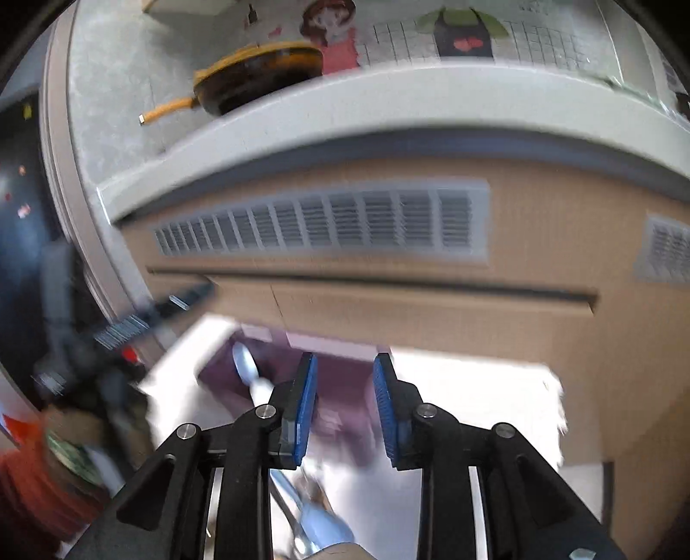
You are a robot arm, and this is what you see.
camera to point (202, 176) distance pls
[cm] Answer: 28.2 cm
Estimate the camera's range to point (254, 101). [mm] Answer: 416 mm
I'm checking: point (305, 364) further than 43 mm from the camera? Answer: yes
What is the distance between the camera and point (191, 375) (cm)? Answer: 37.5 cm
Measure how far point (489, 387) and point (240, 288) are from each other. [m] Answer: 0.393 m
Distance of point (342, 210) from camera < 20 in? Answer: yes
